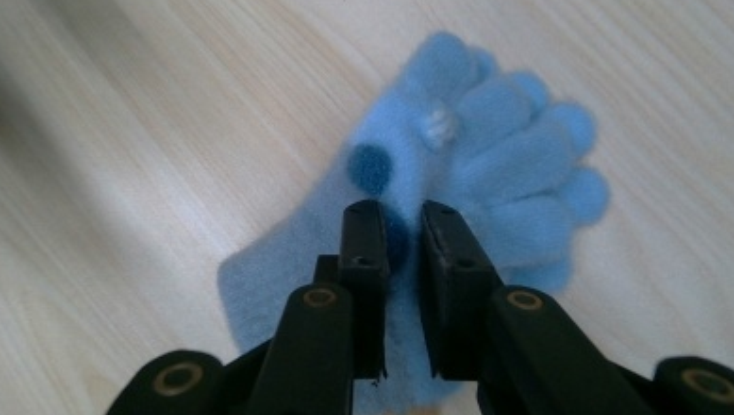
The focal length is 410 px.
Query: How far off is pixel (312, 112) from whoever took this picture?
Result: 0.153 m
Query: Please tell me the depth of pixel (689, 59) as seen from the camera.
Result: 0.145 m
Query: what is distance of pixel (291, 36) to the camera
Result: 0.156 m
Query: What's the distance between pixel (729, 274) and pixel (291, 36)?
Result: 0.175 m
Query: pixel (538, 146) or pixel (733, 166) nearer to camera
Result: Pixel (538, 146)
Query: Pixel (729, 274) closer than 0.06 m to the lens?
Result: No
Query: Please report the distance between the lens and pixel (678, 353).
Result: 0.139 m
